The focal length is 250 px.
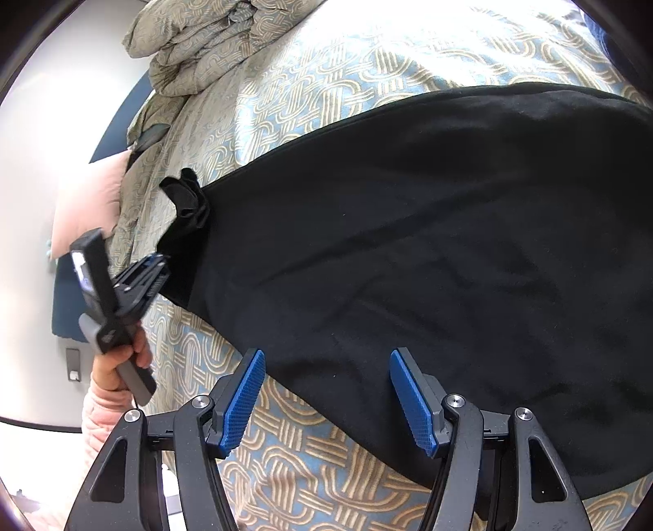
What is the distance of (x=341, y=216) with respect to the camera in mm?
161

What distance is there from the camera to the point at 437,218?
0.12 meters

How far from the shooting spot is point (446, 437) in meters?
0.06

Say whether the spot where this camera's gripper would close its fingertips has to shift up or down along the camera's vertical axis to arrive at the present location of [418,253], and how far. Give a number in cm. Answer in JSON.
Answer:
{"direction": "up", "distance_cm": 5.4}

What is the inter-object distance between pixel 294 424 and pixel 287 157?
0.667ft

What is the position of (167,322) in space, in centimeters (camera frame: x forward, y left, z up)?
(32.7, 24.6, -5.5)

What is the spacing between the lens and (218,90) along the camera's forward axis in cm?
44.5

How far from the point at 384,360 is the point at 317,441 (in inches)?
2.98

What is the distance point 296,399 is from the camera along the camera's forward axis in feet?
0.53

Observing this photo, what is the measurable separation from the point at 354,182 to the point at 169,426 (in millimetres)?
168

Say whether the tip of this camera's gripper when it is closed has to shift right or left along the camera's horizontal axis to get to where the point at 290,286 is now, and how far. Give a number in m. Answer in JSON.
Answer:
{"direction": "left", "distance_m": 0.029}

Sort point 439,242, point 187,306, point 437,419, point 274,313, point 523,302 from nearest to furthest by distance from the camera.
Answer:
point 437,419 → point 523,302 → point 439,242 → point 274,313 → point 187,306

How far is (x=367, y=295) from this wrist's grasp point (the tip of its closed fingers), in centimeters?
4.0

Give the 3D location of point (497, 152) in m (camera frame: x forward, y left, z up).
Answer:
(0.099, -0.090, 0.072)

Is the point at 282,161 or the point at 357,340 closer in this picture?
the point at 357,340

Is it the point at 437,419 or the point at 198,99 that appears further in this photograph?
the point at 198,99

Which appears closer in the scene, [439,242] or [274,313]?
[439,242]

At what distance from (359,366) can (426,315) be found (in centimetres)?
4.5

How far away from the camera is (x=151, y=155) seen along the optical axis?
594mm

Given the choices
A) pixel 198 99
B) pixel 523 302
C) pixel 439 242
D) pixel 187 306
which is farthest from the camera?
pixel 198 99

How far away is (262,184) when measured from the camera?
210 millimetres

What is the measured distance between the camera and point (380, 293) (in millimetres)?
137

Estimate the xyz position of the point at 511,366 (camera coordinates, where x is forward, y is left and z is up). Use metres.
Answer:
(0.091, -0.084, -0.037)

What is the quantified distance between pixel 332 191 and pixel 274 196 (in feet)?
0.20

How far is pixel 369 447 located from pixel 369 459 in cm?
2.0

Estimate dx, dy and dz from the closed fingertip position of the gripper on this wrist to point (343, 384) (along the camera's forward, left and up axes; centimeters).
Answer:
(0.3, -0.7, -1.7)

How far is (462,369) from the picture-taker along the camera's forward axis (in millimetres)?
105
